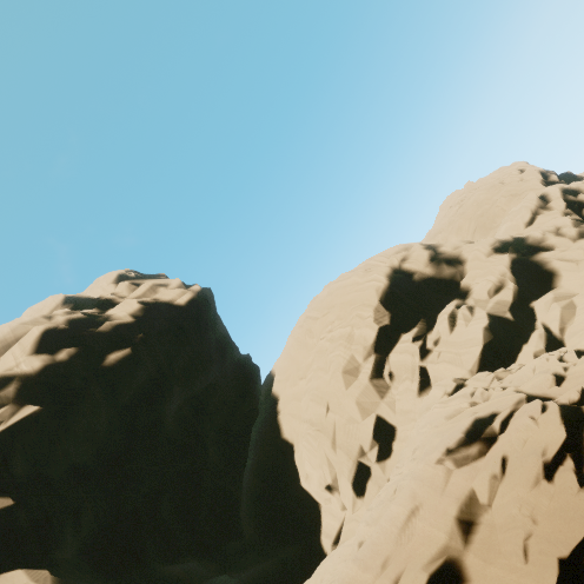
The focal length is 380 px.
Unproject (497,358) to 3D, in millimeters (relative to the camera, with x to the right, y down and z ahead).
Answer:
(8871, 2896, 17011)

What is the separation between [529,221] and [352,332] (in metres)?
20.8

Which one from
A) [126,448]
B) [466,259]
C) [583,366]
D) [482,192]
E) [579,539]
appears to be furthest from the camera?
[482,192]

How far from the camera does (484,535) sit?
953 centimetres

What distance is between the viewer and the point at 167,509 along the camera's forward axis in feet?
70.7

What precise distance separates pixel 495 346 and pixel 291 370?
467 inches

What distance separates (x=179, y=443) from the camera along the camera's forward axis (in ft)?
83.0

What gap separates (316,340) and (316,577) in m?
12.3

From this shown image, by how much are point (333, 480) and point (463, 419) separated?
319 inches

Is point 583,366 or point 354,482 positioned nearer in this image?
point 583,366

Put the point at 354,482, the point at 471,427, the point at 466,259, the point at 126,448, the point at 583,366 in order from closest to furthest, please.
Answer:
the point at 471,427 < the point at 583,366 < the point at 354,482 < the point at 126,448 < the point at 466,259

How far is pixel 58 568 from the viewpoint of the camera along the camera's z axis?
15340 millimetres

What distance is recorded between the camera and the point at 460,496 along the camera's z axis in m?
10.2

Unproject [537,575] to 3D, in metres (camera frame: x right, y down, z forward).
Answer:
(5.06, 5.87, 8.26)

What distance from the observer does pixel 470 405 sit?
1346 cm

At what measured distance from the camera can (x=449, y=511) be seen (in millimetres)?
9951

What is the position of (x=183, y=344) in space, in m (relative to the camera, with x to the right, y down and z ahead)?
(-9.03, 4.32, 30.57)

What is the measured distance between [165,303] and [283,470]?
20.4 m

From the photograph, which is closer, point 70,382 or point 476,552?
point 476,552

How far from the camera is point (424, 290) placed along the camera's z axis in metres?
23.0

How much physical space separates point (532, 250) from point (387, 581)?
24346 millimetres

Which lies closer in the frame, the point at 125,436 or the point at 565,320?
the point at 565,320

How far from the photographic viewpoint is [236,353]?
3734cm
